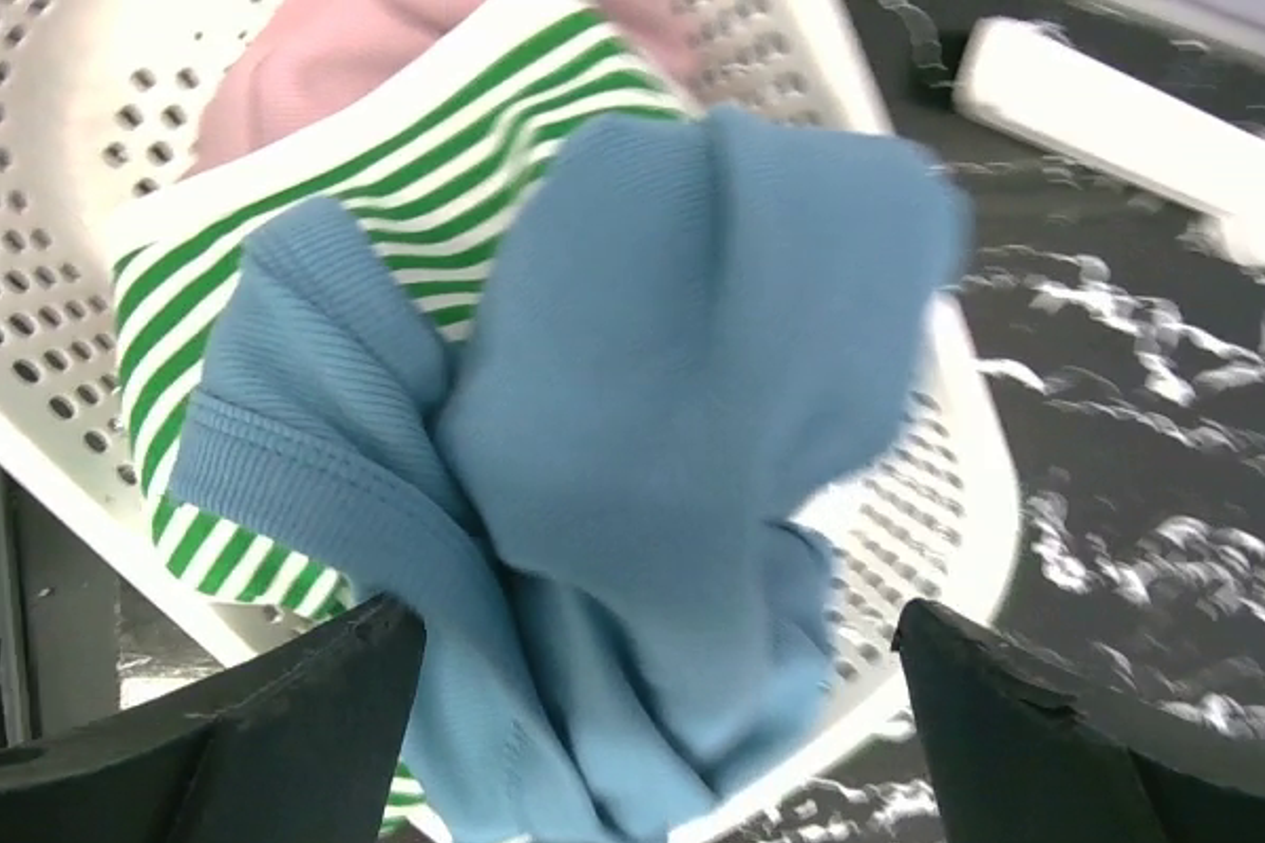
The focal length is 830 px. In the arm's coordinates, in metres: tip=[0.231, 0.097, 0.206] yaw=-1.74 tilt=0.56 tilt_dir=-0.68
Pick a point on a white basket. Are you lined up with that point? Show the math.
White basket: pixel (106, 79)
Where the gripper would land: (639, 576)
Gap right in the image ≈ -0.120 m
Gap up in the image ≈ 0.100 m
Image right, in the arm's axes = (cos(yaw), sin(yaw)) = (cos(-1.74), sin(-1.74)) = (-0.168, -0.986)
Image up, in the arm's axes = (-sin(yaw), cos(yaw)) = (0.986, -0.168)
Move = gap right * image right + gap up * image up = -0.120 * (-0.168, -0.986) + 0.100 * (0.986, -0.168) = (0.119, 0.102) m
New position = tip + move = (0.231, 0.097) + (0.119, 0.102) = (0.350, 0.199) m
Distance to move = sqrt(0.119^2 + 0.102^2) = 0.157 m
Lined up (within 0.02 m)? 0.157 >= 0.02, so no
